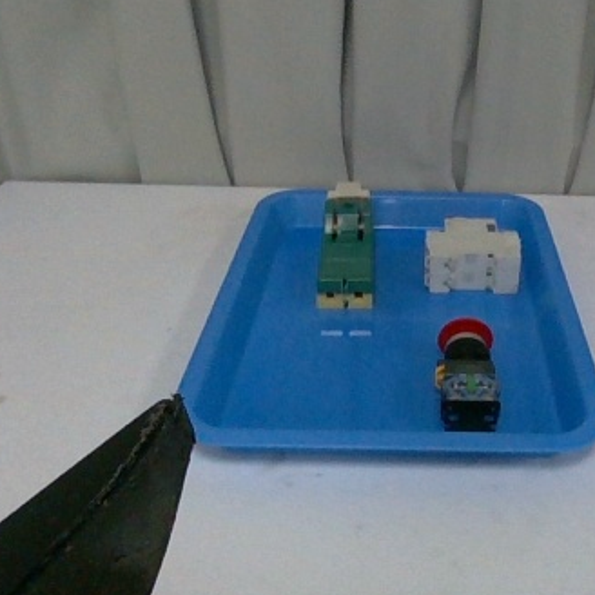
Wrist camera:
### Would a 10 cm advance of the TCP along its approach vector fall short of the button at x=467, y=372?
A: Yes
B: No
A

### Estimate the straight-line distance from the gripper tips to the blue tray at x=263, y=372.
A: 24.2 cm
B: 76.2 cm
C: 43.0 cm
C

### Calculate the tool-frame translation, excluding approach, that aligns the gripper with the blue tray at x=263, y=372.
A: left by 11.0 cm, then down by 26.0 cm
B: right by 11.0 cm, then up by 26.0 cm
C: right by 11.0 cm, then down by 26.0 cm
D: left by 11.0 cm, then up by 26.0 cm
A

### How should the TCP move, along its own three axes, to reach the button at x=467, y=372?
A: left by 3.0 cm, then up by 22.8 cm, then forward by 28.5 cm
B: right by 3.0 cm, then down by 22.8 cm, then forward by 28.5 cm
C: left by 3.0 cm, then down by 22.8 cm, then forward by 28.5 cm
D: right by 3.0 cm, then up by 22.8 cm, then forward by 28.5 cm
B

